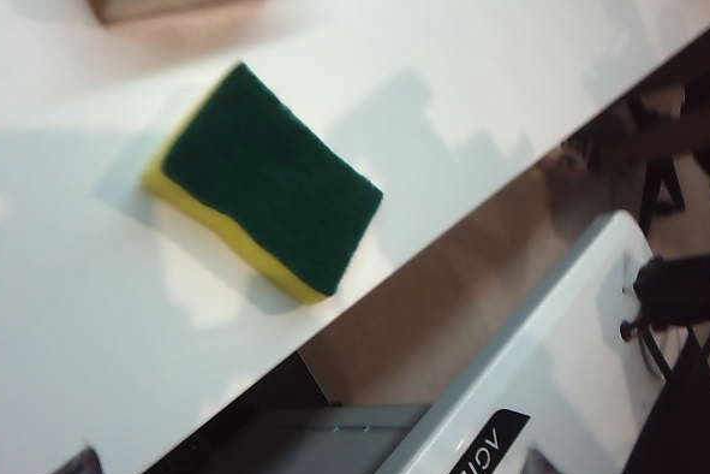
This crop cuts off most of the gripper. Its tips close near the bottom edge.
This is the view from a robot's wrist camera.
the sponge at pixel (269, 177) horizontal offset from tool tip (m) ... 0.037 left
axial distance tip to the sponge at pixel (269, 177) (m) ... 0.176
